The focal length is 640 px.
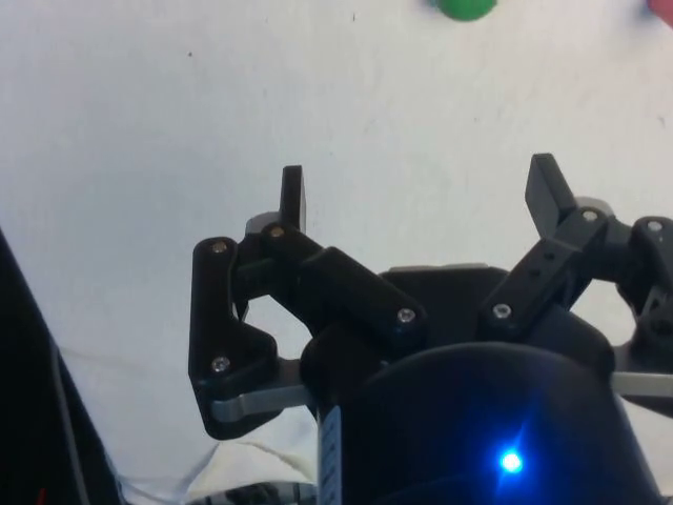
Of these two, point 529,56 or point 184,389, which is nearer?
point 529,56

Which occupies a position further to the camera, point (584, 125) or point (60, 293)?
point (60, 293)

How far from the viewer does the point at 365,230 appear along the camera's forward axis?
1.808 ft

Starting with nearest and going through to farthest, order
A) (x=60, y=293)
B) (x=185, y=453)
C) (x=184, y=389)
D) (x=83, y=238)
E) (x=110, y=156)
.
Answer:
(x=110, y=156), (x=83, y=238), (x=60, y=293), (x=184, y=389), (x=185, y=453)

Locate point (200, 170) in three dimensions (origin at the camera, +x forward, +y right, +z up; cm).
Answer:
(49.7, -10.7, 7.2)

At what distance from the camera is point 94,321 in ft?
1.996

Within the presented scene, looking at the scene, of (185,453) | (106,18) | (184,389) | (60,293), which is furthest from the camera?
(185,453)

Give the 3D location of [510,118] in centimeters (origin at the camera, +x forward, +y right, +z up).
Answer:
(48.2, 12.9, 10.9)

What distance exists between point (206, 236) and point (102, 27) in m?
0.186

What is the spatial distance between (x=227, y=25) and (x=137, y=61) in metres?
0.067

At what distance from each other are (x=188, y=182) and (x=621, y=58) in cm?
33.1

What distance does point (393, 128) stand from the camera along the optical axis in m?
0.481

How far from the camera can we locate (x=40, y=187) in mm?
497

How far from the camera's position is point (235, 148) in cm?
48.5

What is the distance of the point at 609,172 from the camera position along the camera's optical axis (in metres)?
0.524

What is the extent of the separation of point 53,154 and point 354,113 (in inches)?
8.86

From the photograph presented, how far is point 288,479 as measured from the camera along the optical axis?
2.700 ft

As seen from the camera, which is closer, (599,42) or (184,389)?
(599,42)

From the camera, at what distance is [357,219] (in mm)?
541

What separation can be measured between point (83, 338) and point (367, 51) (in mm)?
392

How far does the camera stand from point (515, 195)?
534mm

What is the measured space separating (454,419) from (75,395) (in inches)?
26.09

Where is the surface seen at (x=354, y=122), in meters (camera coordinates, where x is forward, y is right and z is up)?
(0.474, 0.012, 0.105)
